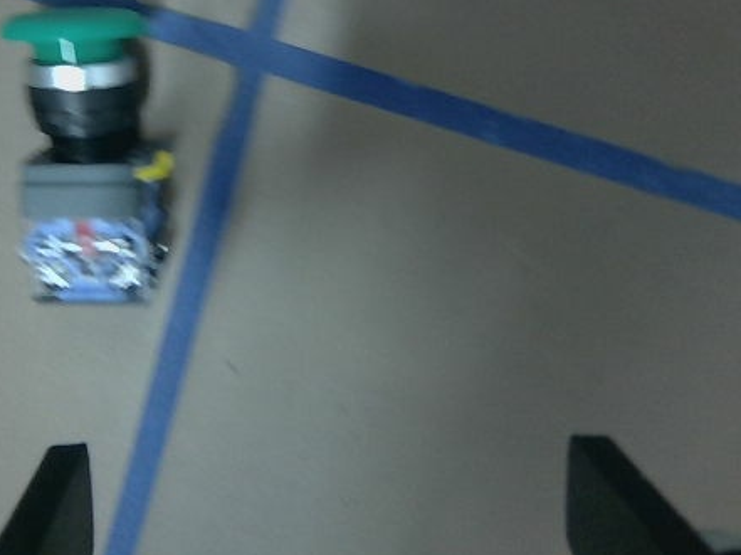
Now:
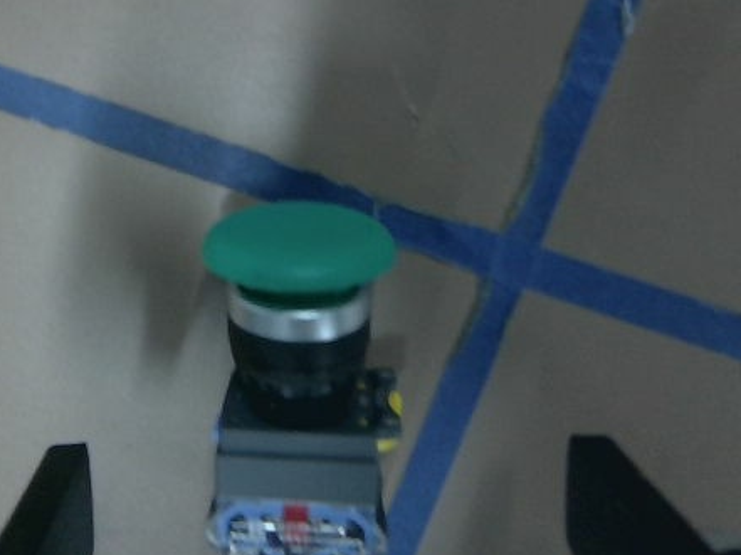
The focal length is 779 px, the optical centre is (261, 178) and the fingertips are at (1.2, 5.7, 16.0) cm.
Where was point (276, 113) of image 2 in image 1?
out of view
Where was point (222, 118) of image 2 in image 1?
out of view
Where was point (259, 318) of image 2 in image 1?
[45, 75]
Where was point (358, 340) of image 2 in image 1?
[127, 96]
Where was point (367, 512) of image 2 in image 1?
[134, 225]
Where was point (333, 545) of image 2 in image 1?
[112, 255]
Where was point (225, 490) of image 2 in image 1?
[31, 215]
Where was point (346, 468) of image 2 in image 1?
[118, 191]
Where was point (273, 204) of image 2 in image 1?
[66, 9]
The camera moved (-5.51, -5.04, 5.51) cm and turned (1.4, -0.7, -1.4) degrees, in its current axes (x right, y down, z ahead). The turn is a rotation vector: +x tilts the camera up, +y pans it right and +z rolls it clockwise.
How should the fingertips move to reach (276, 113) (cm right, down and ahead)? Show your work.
Same point in image 1: out of view, so can't triangulate
Estimated depth ≈ 17.5 cm
Right of the camera = (x - centre x) * depth / focal length = (276 - 261) * 17.5 / 779 = 0.3 cm
Down from the camera = (y - centre y) * depth / focal length = (113 - 178) * 17.5 / 779 = -1.5 cm
Offset = (right, down, depth) - fingertips = (0.3, -1.5, 17.5) - (1.2, 5.7, 16.0) = (-0.9, -7.2, 1.5) cm
Between the fingers? no
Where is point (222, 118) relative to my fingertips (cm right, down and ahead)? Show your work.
Same point in image 1: out of view, so can't triangulate
Estimated depth ≈ 17.7 cm
Right of the camera = (x - centre x) * depth / focal length = (222 - 261) * 17.7 / 779 = -0.9 cm
Down from the camera = (y - centre y) * depth / focal length = (118 - 178) * 17.7 / 779 = -1.4 cm
Offset = (right, down, depth) - fingertips = (-0.9, -1.4, 17.7) - (1.2, 5.7, 16.0) = (-2.1, -7.1, 1.7) cm
Between the fingers? no
